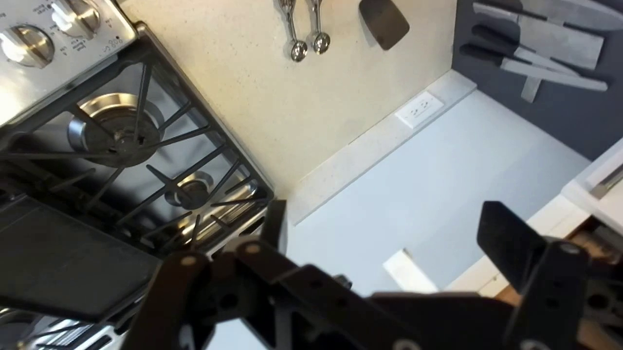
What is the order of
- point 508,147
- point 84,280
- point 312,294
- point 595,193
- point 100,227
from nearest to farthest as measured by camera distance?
point 312,294 < point 595,193 < point 100,227 < point 84,280 < point 508,147

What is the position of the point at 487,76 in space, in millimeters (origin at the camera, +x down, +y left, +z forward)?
(-293, -510, 1048)

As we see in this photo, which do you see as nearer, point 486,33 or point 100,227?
point 100,227

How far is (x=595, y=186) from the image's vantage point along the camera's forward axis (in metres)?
0.538

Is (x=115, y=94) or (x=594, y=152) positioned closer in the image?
(x=115, y=94)

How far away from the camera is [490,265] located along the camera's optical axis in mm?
502

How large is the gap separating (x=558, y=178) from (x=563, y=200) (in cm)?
47.1

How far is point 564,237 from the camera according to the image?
504mm

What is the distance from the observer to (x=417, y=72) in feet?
3.437

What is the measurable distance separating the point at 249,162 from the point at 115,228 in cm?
30.6

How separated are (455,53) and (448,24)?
14.2 cm

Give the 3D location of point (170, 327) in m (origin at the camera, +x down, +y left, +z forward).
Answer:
(0.035, 0.033, 0.083)

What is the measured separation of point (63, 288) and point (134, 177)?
0.274 metres

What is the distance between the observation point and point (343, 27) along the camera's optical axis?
2.501ft

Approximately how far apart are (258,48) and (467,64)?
2.356 feet

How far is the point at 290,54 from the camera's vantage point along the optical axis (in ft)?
2.288

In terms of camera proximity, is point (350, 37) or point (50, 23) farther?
point (350, 37)

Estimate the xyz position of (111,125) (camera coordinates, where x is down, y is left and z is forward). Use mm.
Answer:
(-87, 344, 609)

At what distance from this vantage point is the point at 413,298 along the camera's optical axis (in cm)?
9.6

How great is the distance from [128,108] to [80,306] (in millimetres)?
486

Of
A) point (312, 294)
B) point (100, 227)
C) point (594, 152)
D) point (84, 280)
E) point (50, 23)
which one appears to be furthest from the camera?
point (594, 152)

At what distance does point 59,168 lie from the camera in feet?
1.954

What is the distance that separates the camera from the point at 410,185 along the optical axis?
1007 millimetres
